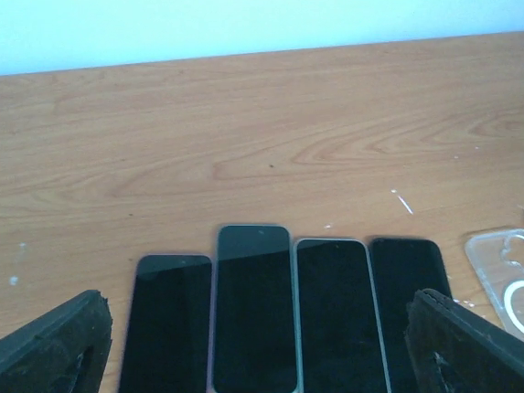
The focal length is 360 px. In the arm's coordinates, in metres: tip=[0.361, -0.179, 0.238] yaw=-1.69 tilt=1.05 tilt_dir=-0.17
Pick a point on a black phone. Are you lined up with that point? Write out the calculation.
Black phone: at (339, 330)
Spot straight below the gripper: (235, 391)
Gap right in the picture ≈ 0.087 m
Gap up in the picture ≈ 0.046 m
Picture right, in the arm's axes = (cos(yaw), sin(yaw)) = (cos(-1.69), sin(-1.69)) = (-0.119, -0.993)
Picture up, in the arm's axes = (-sin(yaw), cos(yaw)) = (0.993, -0.119)
Move = gap right · picture right + gap up · picture up = 0.087 · (-0.119, -0.993) + 0.046 · (0.993, -0.119) = (0.035, -0.092) m
Target = tip + move = (0.361, -0.179) + (0.035, -0.092) = (0.396, -0.271) m
Length of the move = √(0.035² + (-0.092)²) = 0.098 m
Lined up (within 0.02 m)? 0.098 ≥ 0.02, so no
